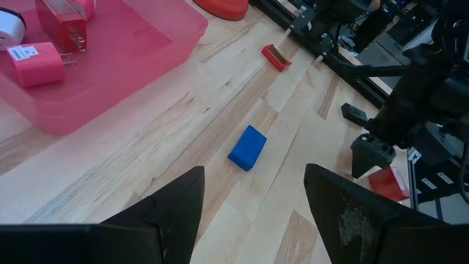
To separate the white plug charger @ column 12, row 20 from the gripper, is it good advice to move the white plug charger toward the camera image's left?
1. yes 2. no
1
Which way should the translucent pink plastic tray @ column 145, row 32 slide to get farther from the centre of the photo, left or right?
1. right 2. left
2
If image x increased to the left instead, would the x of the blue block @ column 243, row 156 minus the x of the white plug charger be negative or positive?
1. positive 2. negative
2
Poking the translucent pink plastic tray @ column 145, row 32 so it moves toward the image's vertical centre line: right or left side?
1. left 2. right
1
